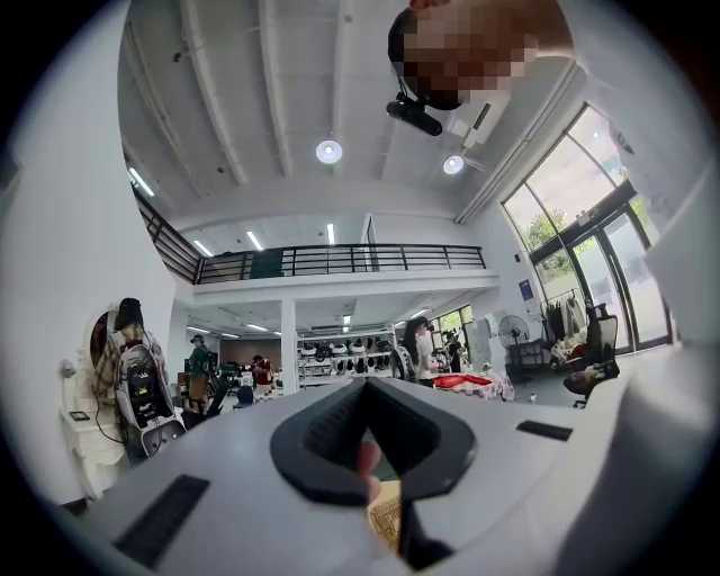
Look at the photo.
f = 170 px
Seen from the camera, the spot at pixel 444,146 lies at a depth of 339 cm.
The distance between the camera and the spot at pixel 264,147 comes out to 334 cm.
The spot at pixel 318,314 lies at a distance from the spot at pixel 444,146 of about 585 cm.
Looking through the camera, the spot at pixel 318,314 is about 493 cm away.
